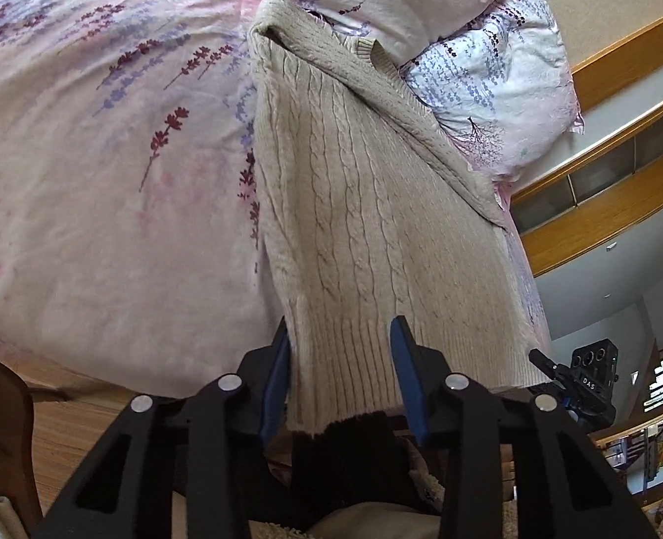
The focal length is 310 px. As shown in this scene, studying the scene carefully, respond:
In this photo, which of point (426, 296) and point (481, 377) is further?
point (481, 377)

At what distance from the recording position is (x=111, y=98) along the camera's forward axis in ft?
0.34

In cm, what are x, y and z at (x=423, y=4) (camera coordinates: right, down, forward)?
(13.1, -38.6, 30.3)

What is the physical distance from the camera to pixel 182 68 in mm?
142

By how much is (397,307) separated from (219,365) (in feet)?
0.35

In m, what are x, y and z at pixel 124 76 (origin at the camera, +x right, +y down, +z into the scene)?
(-0.113, -0.100, 0.110)

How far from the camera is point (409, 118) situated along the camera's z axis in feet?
1.08

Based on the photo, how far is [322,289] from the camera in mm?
141

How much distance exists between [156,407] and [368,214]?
162mm

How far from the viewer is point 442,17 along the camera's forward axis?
1.090 feet

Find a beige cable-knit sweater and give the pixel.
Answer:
(372, 206)

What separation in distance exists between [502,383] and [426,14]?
1.677ft

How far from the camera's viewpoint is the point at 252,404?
0.242ft

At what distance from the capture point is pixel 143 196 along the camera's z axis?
0.10m

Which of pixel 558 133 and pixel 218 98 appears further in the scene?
pixel 558 133

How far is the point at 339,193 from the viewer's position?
0.18 m

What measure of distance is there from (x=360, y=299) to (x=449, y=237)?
174 millimetres

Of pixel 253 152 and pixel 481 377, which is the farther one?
pixel 481 377

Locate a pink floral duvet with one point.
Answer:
[90,151]
